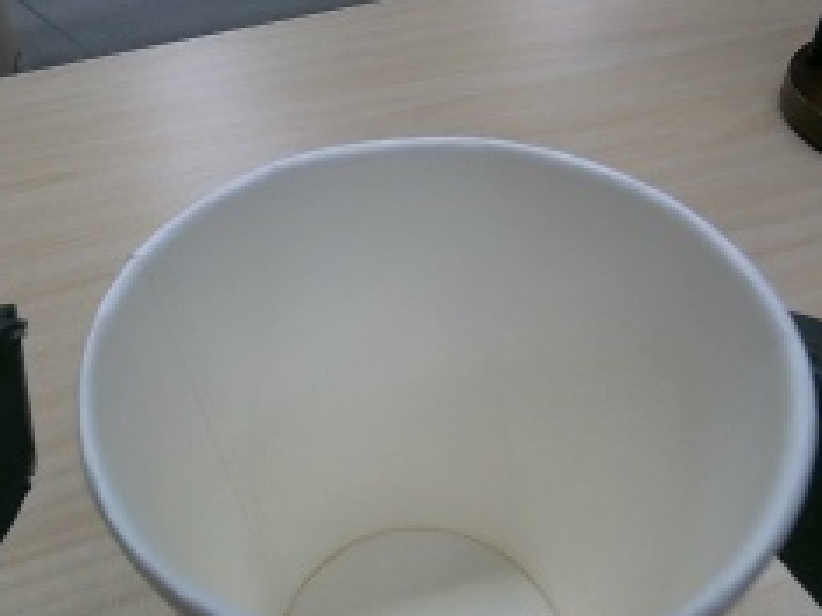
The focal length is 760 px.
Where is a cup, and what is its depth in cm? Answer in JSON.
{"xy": [449, 404], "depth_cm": 13.1}
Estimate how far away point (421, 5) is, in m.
0.38
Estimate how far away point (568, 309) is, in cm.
9.6
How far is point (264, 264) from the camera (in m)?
0.11
